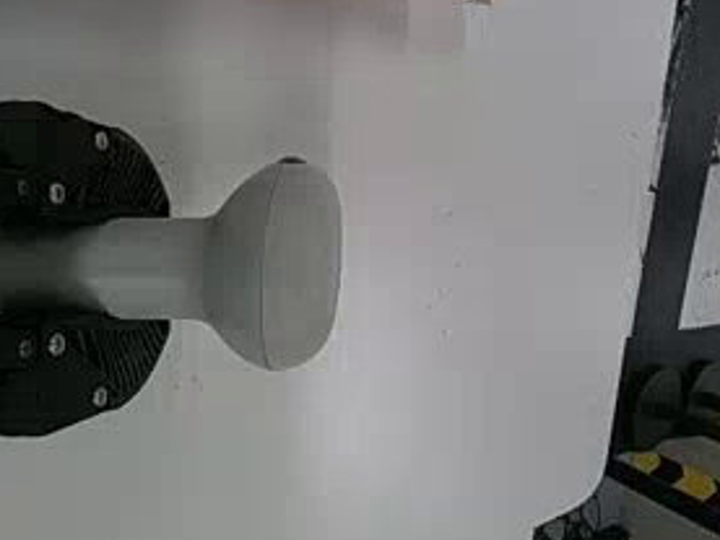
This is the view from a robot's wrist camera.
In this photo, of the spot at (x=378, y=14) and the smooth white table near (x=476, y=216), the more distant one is the smooth white table near (x=476, y=216).
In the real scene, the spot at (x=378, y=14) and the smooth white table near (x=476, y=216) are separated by 14 cm, point to point.
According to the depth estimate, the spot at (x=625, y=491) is 212 cm from the camera.
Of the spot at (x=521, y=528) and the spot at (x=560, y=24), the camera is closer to the spot at (x=560, y=24).
